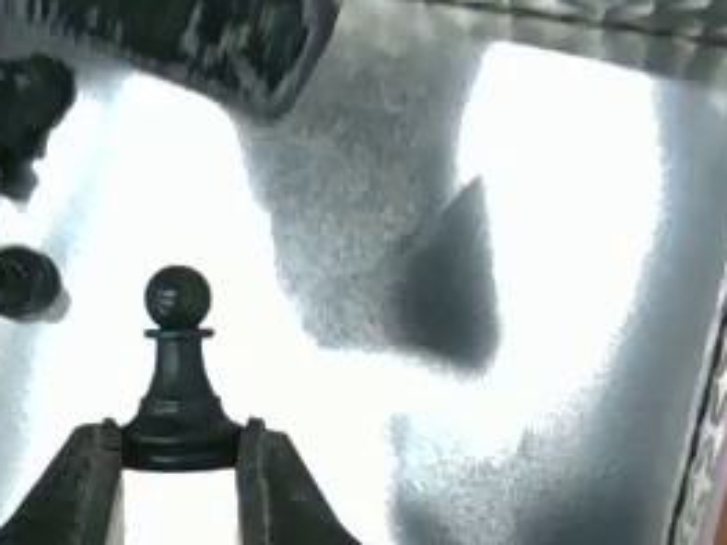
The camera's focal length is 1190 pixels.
[request] Range to point 650,305?
[reply] 22.9 cm
[request] Is the camera more than 30 cm away from point 156,87? (Y/N)
[reply] N
[request] Give the depth of point 590,84 relative to the camera.
[reply] 23.3 cm
